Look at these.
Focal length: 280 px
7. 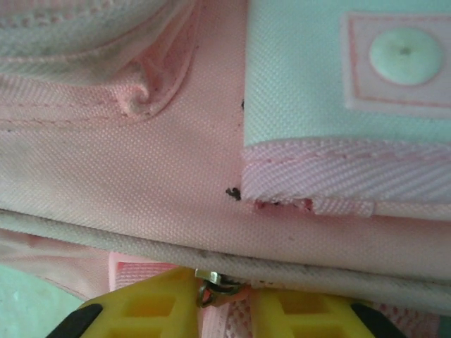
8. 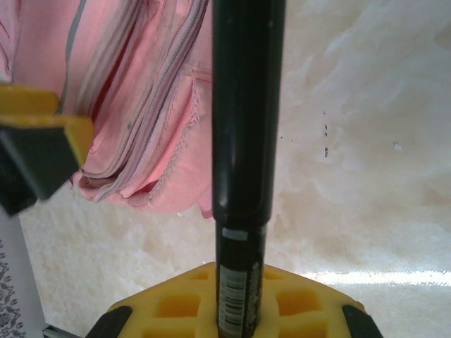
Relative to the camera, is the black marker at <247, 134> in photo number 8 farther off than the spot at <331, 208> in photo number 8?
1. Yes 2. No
2
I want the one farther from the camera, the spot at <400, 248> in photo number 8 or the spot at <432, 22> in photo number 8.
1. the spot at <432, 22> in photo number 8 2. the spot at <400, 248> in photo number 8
2
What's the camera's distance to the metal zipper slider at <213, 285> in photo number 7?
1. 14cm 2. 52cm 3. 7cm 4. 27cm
3
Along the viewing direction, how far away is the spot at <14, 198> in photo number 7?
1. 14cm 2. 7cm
2
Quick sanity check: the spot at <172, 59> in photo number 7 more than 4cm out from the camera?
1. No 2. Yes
2
